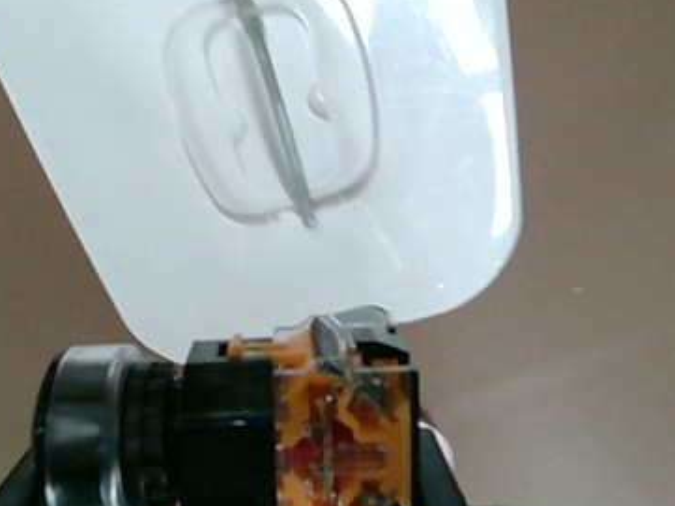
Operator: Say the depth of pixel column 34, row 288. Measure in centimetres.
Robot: 56.1 centimetres, roughly.
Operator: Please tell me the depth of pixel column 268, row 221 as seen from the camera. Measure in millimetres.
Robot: Somewhere near 387 millimetres.
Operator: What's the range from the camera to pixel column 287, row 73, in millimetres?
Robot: 340 millimetres, roughly.
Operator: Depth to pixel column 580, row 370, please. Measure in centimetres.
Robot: Maybe 73.5 centimetres.
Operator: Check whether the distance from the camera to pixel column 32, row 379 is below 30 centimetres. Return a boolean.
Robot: false
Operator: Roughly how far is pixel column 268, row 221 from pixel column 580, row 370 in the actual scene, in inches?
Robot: It's about 18.2 inches.
